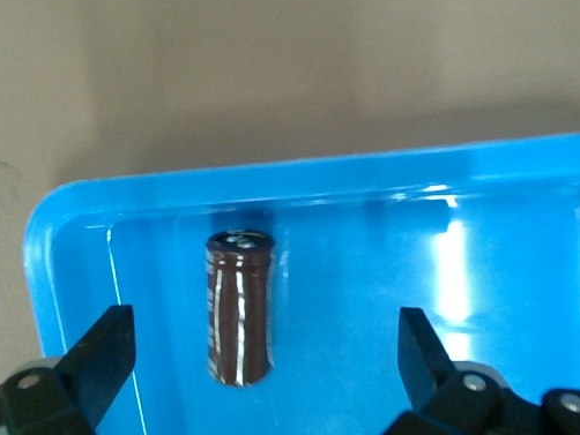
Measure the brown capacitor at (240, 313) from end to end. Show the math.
True size: about 6.6 cm
Edges: (240, 231), (240, 385)
Size in pixels = 385 - 231 = 154 px
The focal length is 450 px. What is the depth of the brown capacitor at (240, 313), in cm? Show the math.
Depth = focal length * true size / size in pixels = 450 * 6.6 / 154 = 19.3 cm
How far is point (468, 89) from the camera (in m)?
0.184
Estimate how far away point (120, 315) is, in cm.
14.0
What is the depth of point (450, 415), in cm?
8.9
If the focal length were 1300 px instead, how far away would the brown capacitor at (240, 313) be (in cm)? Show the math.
Depth = focal length * true size / size in pixels = 1300 * 6.6 / 154 = 55.7 cm
